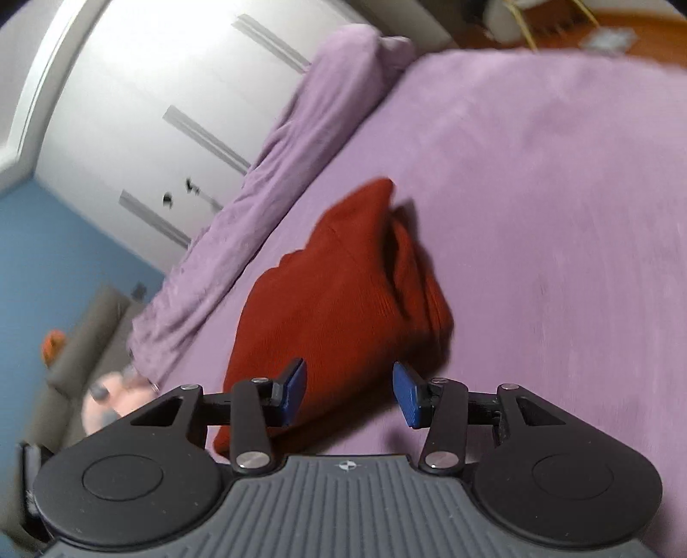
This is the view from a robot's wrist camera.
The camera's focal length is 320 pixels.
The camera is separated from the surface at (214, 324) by 75.6 cm.
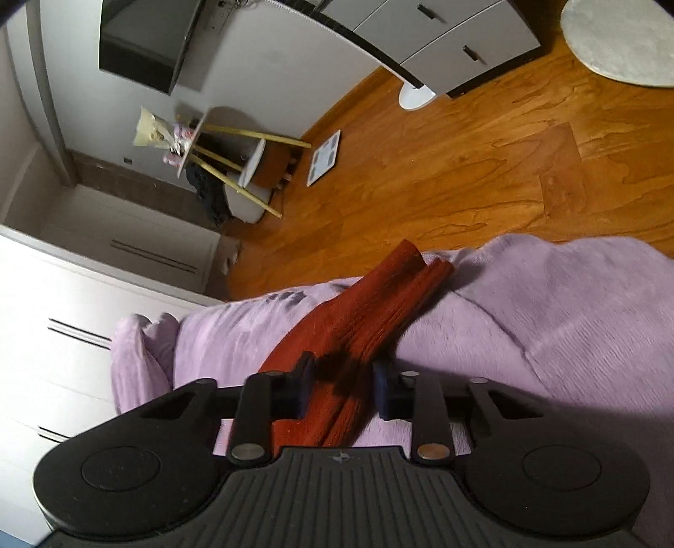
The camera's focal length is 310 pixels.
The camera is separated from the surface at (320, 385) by 13.0 cm.
